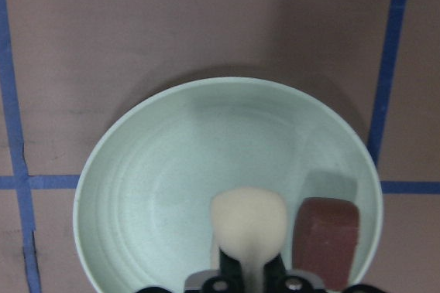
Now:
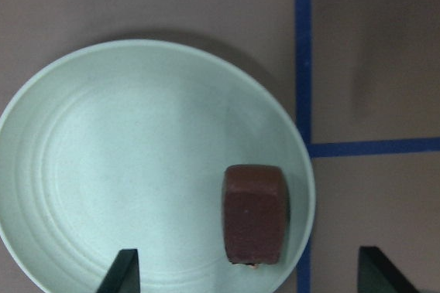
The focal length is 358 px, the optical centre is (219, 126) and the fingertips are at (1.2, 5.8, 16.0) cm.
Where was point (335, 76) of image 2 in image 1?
[407, 122]
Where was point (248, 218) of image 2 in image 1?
[327, 249]
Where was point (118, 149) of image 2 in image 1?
[197, 173]
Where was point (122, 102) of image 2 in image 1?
[209, 130]
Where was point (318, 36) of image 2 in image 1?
[398, 86]
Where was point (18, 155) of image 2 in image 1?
[103, 173]
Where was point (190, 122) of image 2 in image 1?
[269, 153]
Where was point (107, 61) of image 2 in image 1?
[207, 94]
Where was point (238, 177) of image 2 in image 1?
[320, 210]
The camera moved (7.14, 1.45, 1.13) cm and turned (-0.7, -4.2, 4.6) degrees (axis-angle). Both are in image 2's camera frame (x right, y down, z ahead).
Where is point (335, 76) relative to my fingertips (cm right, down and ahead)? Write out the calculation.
Match in image 1: (407, 122)
Lens distortion: small
Corrected for the turn = (407, 122) rotated by (0.7, 4.2, -4.6) degrees = (441, 101)
Disparity in x = 441 - 335 = 106 px
Pixels from centre = 441 - 219 = 222 px
Depth = (focal length × move right - pixels from centre × move ahead) / disparity = (358 × 7.14 - 222 × 1.13) / 106 = (2556.12 - 250.86) / 106 = 2305.26 / 106 = 21.7 cm
Right of the camera = (x - centre x) × depth / focal length = (335 - 219) × 21.7 / 358 = 7.0 cm
Down from the camera = (y - centre y) × depth / focal length = (76 - 126) × 21.7 / 358 = -3.0 cm
From the fingertips = (right, down, depth) - fingertips = (7.0, -3.0, 21.7) - (1.2, 5.8, 16.0) = (5.8, -8.8, 5.7) cm
If I closed now, would that point be between the fingertips? no
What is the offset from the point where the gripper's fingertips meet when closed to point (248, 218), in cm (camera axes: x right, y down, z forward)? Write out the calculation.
Match in image 1: (327, 249)
Lens distortion: small
Corrected for the turn = (327, 249) rotated by (0.7, 4.2, -4.6) degrees = (365, 237)
Disparity in x = 365 - 248 = 117 px
Pixels from centre = 365 - 219 = 146 px
Depth = (focal length × move right - pixels from centre × move ahead) / disparity = (358 × 7.14 - 146 × 1.13) / 117 = (2556.12 - 164.98) / 117 = 2391.14 / 117 = 20.4 cm
Right of the camera = (x - centre x) × depth / focal length = (248 - 219) × 20.4 / 358 = 1.7 cm
Down from the camera = (y - centre y) × depth / focal length = (218 - 126) × 20.4 / 358 = 5.2 cm
From the fingertips = (right, down, depth) - fingertips = (1.7, 5.2, 20.4) - (1.2, 5.8, 16.0) = (0.5, -0.6, 4.4) cm
If I closed now, would that point be between the fingertips? no
